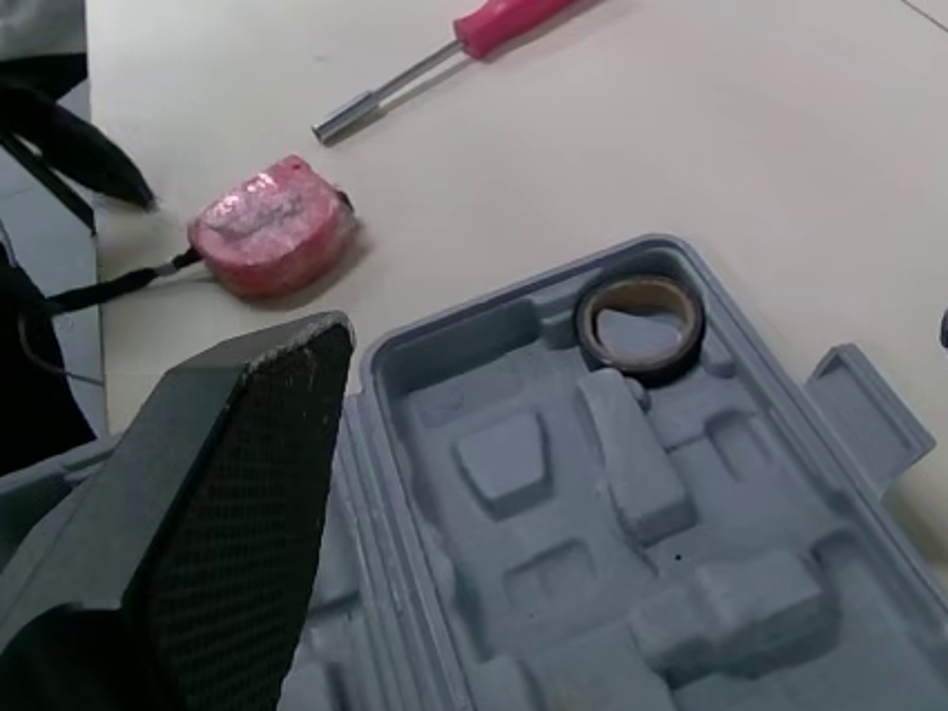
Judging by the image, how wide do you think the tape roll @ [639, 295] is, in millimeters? Approx. 42 millimeters.
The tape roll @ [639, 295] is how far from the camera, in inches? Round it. Approx. 12 inches.
